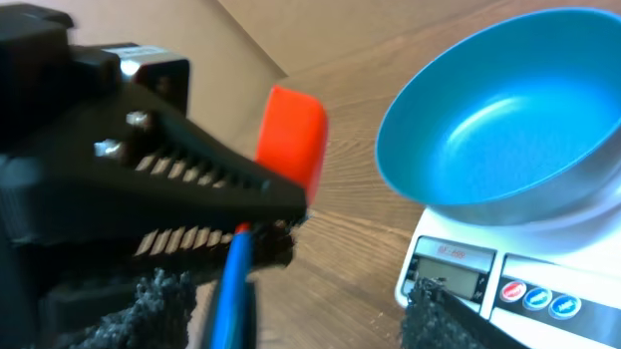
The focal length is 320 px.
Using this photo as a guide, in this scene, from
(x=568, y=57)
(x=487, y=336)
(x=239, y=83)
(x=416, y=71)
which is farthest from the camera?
(x=239, y=83)

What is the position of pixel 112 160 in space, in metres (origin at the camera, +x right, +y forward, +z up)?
(-0.050, 0.081, 0.004)

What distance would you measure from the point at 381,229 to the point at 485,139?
140 millimetres

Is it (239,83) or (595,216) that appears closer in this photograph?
(595,216)

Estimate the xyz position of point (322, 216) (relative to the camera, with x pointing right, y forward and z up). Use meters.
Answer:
(0.016, 0.447, -0.058)

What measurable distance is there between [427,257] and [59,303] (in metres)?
0.26

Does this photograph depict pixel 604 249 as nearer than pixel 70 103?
No

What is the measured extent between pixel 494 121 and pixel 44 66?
1.036 feet

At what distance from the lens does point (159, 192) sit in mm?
84

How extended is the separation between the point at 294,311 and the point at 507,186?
0.26 meters

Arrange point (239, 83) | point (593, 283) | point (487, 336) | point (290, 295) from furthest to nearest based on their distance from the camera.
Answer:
point (239, 83) → point (290, 295) → point (593, 283) → point (487, 336)

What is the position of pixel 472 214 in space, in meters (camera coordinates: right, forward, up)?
(0.102, 0.204, -0.025)

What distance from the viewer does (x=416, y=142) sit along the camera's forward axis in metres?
0.30

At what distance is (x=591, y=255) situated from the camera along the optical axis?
20.0 cm

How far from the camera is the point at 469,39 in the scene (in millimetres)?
281

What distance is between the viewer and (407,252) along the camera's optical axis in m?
0.32

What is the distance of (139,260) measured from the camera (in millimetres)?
103

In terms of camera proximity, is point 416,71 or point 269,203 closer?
point 269,203

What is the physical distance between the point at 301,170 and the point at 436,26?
0.52 meters

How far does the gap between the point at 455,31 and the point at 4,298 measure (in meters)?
0.57

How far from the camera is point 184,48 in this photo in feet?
2.63

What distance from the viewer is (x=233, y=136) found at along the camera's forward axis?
3.068 ft

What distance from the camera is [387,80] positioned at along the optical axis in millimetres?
545
